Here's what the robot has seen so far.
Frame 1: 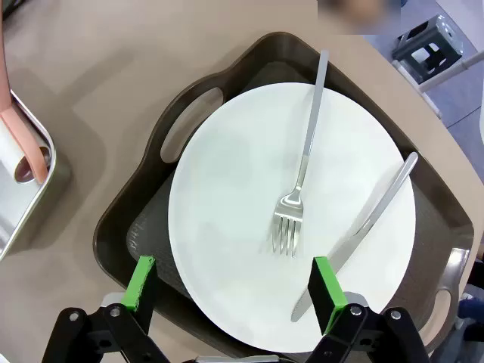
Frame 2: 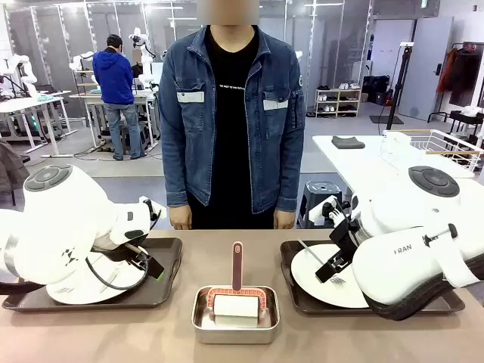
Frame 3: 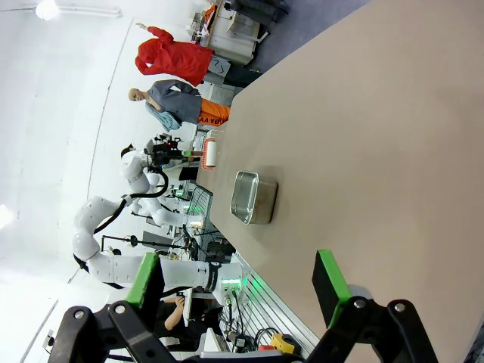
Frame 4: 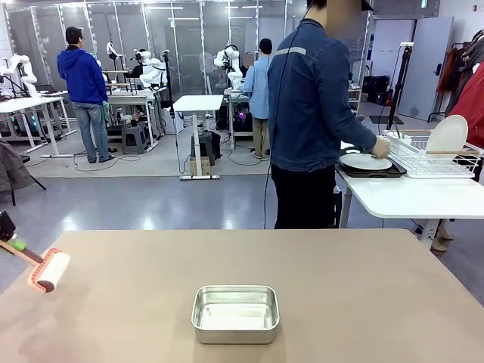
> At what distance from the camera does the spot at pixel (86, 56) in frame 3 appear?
365.2 cm
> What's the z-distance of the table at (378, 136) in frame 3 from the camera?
36.1 cm
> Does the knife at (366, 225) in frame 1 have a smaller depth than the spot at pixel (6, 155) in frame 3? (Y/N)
Y
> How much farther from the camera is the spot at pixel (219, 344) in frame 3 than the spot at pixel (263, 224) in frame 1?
91.7 cm
